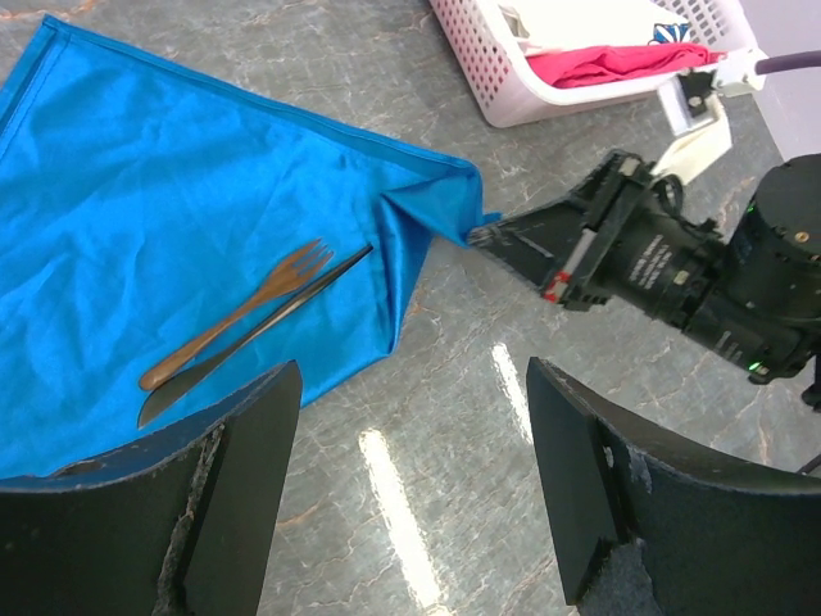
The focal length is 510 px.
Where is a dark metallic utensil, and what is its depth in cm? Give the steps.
Location: (184, 381)
Opposite edges: (139, 416), (337, 264)
Apparent span = √((337 − 139)² + (416 − 264)²) = 250 px
Actual span ≈ 17.6 cm
Depth = focal length × actual span / apparent span = 510 × 17.6 / 250 = 35.9 cm
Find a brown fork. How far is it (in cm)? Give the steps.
Location: (298, 268)
Opposite edges: (140, 386), (326, 247)
Apparent span = √((326 − 140)² + (386 − 247)²) = 232 px
Actual span ≈ 16.5 cm
Depth = focal length × actual span / apparent span = 510 × 16.5 / 232 = 36.3 cm
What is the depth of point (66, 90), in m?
0.356
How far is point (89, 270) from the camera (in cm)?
33.4
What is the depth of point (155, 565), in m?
0.070
